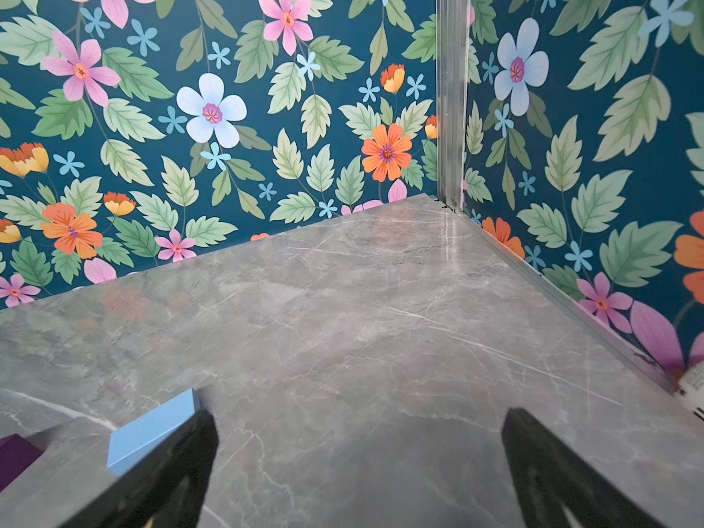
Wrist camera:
Q: I'd like the distance from the camera to the surface at (522, 135).
A: 359 mm, roughly.
Q: How distant is the surface at (465, 488) from the surface at (520, 324)?
A: Around 146 mm.
Q: What's the camera's distance to the surface at (516, 423)?
A: I'd estimate 89 mm.
